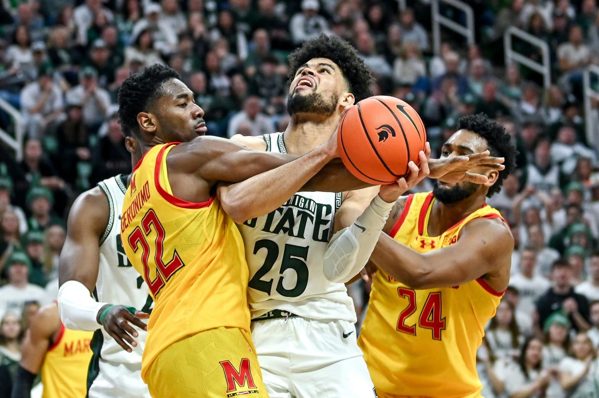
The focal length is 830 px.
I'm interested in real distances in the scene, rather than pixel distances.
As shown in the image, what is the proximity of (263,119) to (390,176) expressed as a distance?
816cm

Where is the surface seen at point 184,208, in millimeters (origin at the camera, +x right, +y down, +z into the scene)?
(-516, 42, 3734)

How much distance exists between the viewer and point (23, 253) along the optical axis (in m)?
8.77

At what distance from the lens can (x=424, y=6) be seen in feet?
52.4

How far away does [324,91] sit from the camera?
4.39 metres

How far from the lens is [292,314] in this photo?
4102mm

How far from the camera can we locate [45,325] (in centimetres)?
591

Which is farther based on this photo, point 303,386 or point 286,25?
point 286,25

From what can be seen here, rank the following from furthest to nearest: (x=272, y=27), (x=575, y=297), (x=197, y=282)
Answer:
(x=272, y=27), (x=575, y=297), (x=197, y=282)

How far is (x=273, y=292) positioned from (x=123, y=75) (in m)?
8.22

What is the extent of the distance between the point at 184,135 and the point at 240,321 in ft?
3.65

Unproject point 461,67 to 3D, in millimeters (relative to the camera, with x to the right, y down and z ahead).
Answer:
(2875, -2328, 14734)

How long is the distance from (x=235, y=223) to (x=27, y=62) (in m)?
9.02

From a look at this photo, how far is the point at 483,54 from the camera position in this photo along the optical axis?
15359 mm

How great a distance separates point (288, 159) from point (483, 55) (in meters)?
12.3

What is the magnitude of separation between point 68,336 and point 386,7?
11316 millimetres

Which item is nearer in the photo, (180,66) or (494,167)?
(494,167)

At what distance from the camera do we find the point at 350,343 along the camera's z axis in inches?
163

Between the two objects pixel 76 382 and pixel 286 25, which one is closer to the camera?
pixel 76 382

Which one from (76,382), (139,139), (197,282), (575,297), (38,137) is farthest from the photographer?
(38,137)

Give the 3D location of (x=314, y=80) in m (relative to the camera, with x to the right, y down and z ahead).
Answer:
(0.08, -0.62, 4.39)

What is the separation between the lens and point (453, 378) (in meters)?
4.77

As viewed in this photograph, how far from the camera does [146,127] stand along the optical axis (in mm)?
4383
